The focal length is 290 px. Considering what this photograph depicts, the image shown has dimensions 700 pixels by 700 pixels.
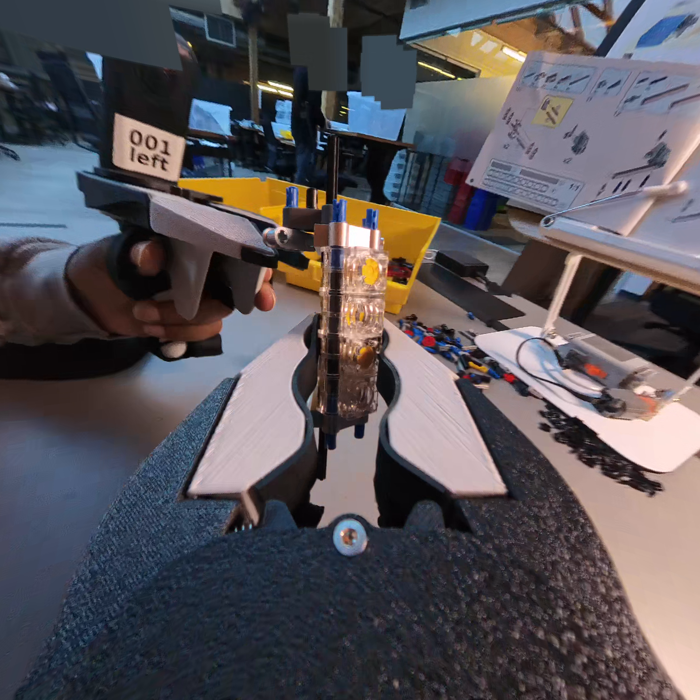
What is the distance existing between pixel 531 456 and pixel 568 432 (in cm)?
27.7

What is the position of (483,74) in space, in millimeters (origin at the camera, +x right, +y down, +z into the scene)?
(1939, -3992, 4251)

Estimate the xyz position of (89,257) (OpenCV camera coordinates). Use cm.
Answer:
(-17.7, -6.3, 20.0)

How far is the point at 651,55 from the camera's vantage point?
0.910 ft

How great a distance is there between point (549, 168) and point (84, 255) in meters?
0.421

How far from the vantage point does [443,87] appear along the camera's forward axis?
4400 mm

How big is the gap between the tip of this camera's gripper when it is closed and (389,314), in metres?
0.299

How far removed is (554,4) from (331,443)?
5.193m

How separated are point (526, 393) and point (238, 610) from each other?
0.350 meters

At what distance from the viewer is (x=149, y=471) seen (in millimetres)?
67

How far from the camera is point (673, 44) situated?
0.878 feet

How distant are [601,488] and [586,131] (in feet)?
1.072

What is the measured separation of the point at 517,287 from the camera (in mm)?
2129

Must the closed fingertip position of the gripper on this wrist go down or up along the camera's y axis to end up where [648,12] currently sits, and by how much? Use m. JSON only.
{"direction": "up", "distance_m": 0.314}

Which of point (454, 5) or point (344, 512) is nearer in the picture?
point (344, 512)

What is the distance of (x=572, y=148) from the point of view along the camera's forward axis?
0.953ft

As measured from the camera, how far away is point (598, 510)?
0.222 metres

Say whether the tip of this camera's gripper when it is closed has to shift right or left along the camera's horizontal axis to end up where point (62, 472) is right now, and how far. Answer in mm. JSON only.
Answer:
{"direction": "left", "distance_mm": 186}

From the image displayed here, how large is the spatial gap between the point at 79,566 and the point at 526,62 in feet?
1.791

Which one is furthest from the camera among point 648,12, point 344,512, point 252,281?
point 648,12

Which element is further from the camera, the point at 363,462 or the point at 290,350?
the point at 363,462

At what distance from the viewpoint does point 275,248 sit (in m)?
0.123

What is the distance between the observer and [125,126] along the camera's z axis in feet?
0.586

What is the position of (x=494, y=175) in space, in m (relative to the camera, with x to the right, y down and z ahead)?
(0.169, -0.204, 0.343)

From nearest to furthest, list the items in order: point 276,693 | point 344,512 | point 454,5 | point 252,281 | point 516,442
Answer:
point 276,693
point 516,442
point 252,281
point 344,512
point 454,5

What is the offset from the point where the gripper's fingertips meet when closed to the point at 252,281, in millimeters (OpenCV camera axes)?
(-58, -26, 20)
